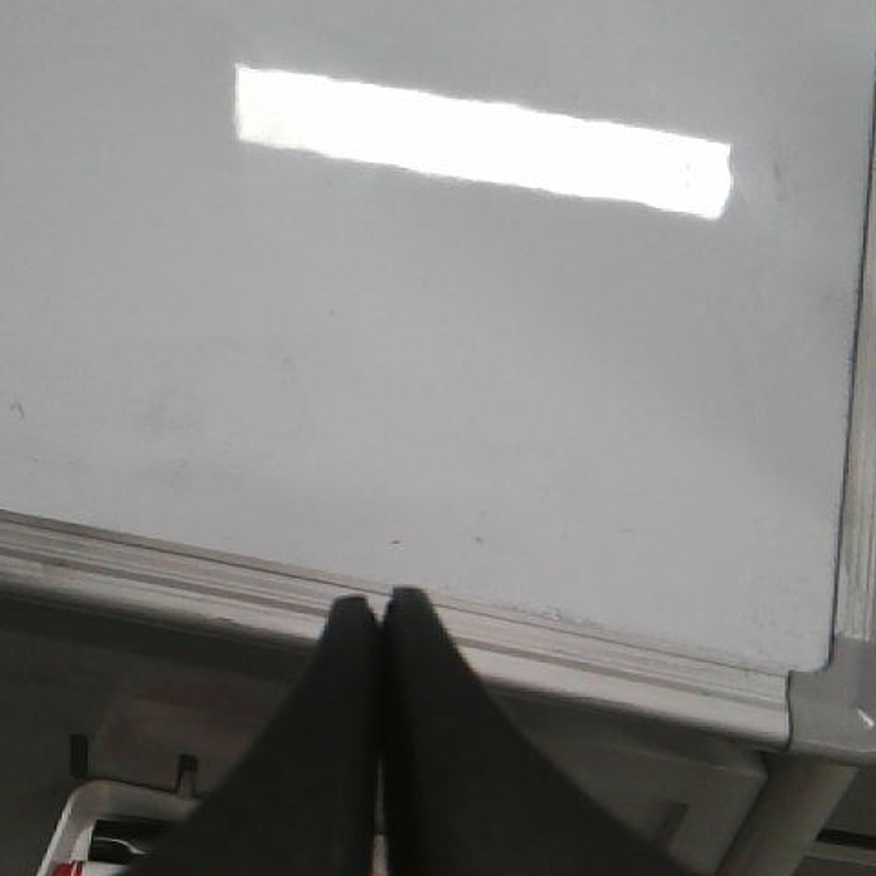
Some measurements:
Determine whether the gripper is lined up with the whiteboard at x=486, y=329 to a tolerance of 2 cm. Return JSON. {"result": false}
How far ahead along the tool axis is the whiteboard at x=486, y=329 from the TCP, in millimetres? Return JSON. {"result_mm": 146}
